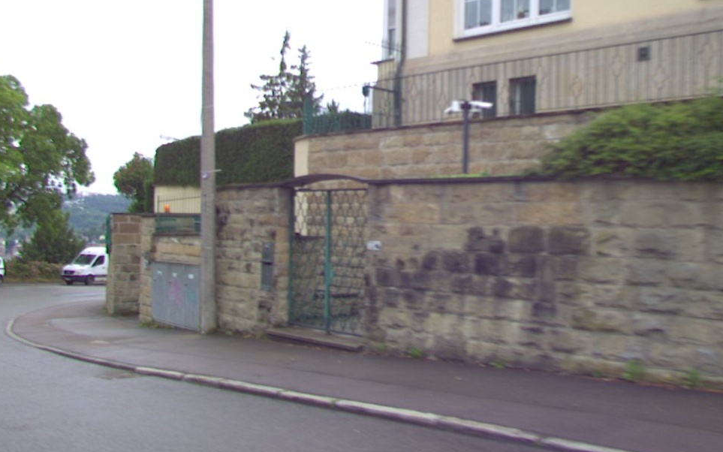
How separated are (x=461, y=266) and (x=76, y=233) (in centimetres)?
6352

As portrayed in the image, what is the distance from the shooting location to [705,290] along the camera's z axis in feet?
23.9

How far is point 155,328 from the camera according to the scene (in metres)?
16.3

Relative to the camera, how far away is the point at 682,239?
7.51 metres

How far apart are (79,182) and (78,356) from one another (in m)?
43.5

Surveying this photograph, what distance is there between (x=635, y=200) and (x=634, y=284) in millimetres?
886

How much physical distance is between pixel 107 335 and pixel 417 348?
7616 mm

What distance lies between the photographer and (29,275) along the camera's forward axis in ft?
176

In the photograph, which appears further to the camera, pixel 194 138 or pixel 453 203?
pixel 194 138

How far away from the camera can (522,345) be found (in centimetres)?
886

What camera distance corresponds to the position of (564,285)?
8.45 metres

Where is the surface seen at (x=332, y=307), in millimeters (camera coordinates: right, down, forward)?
(-420, 1230, 11658)

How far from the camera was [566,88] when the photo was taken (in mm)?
13683

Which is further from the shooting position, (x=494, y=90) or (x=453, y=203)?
(x=494, y=90)

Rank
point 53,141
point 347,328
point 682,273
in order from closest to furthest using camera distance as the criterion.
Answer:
point 682,273
point 347,328
point 53,141

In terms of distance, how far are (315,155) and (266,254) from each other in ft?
14.2

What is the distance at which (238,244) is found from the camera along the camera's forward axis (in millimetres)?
13461

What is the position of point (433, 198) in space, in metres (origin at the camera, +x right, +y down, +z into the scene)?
(0.98, -0.35, 9.93)

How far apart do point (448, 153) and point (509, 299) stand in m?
5.46

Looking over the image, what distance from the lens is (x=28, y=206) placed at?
179 feet

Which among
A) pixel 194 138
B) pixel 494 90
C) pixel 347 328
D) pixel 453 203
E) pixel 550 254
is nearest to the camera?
pixel 550 254

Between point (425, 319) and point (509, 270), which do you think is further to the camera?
point (425, 319)

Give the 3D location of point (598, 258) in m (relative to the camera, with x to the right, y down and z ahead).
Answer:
(2.64, 0.35, 8.12)
